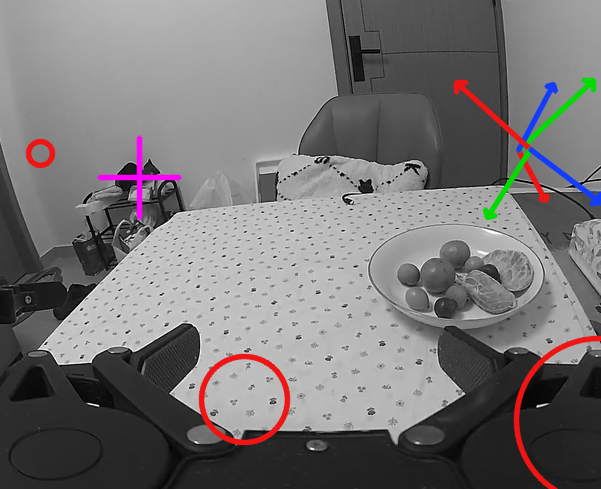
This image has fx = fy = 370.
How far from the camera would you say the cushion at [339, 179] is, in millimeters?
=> 1093 mm
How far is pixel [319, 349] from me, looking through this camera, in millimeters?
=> 381 mm
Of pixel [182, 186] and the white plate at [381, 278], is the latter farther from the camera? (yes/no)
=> No
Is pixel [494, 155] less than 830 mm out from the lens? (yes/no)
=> No
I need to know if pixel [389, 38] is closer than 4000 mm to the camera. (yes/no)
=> Yes
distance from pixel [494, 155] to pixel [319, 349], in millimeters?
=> 1869 mm
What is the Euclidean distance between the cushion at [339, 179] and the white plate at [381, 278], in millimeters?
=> 700 mm
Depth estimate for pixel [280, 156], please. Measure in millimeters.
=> 2027 mm
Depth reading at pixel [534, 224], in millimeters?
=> 539 mm
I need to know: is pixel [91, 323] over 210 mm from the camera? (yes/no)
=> Yes
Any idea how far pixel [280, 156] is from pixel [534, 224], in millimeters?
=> 1635 mm
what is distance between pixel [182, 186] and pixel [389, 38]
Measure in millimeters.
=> 1464 mm
